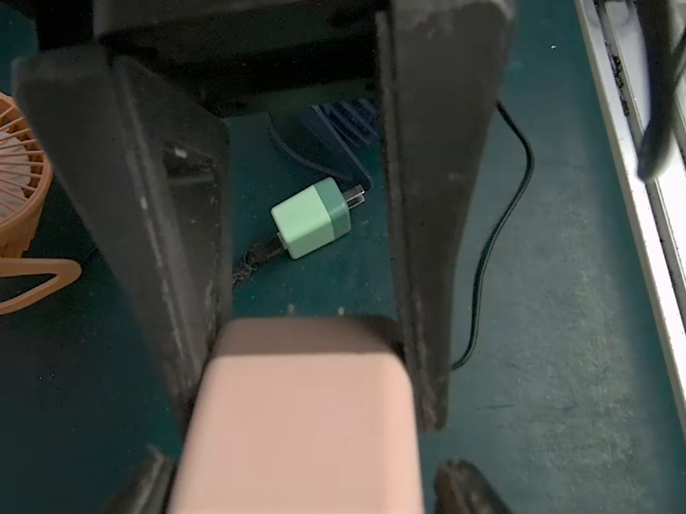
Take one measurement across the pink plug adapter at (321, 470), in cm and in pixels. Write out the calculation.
Actual size ≈ 3.8 cm
Opposite edges: (178, 466), (420, 474)
Size in the image = √((420 − 178)² + (474 − 466)²) = 242 px
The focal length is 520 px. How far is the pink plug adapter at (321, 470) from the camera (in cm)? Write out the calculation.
Depth = focal length × actual size / size in the image = 520 × 3.8 / 242 = 8.2 cm
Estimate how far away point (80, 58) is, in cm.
8.5
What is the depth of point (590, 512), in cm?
28.1
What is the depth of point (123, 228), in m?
0.093
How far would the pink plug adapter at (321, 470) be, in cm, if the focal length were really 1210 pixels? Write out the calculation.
Depth = focal length × actual size / size in the image = 1210 × 3.8 / 242 = 19.0 cm
